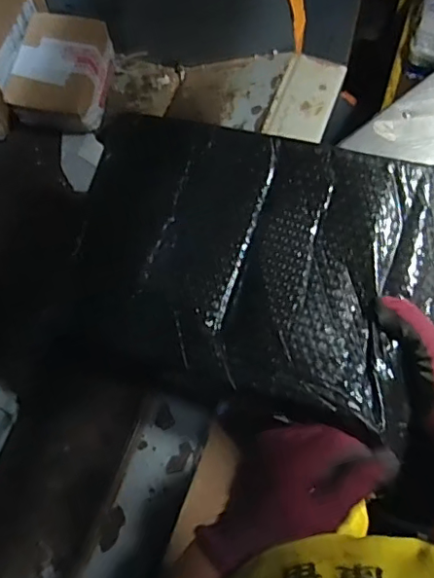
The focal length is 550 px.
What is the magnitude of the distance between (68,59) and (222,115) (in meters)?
0.215

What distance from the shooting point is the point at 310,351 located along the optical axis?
1.376 ft

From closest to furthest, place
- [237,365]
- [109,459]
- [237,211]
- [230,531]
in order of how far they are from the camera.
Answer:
[230,531] < [237,365] < [237,211] < [109,459]

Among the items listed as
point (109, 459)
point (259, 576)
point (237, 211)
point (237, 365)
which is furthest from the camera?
point (109, 459)

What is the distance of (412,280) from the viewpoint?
0.436 meters

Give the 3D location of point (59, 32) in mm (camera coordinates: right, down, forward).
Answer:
(-207, -339, 727)

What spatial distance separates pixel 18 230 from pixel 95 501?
1.246 feet

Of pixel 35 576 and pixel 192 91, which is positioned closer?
pixel 35 576

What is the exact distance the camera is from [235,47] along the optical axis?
33.09 inches

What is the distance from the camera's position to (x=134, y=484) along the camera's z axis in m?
0.519

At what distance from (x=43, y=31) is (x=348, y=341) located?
58.8cm

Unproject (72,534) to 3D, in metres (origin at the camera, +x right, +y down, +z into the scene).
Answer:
(-0.135, 0.231, 0.519)

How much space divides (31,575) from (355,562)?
33.9 centimetres

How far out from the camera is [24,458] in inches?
22.96

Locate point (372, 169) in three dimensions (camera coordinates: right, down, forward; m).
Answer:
(0.130, -0.100, 0.453)

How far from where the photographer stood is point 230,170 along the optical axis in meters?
0.480

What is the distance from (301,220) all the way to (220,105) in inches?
12.30

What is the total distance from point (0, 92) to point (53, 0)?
164mm

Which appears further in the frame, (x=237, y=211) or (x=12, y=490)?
(x=12, y=490)

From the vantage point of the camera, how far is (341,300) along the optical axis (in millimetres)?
439

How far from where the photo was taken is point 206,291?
0.452m

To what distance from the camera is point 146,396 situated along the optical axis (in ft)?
1.802

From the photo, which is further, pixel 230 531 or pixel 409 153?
pixel 409 153
